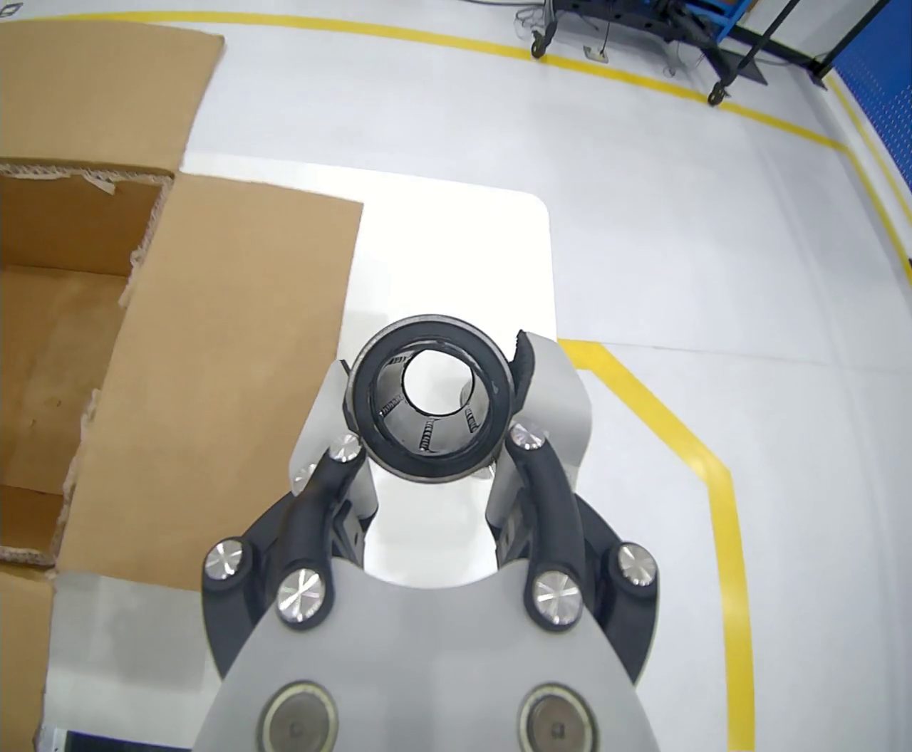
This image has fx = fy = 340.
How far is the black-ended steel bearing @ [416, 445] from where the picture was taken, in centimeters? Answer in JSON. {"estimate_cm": 10.0}
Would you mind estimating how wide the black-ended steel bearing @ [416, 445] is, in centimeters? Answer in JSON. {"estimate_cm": 4.8}
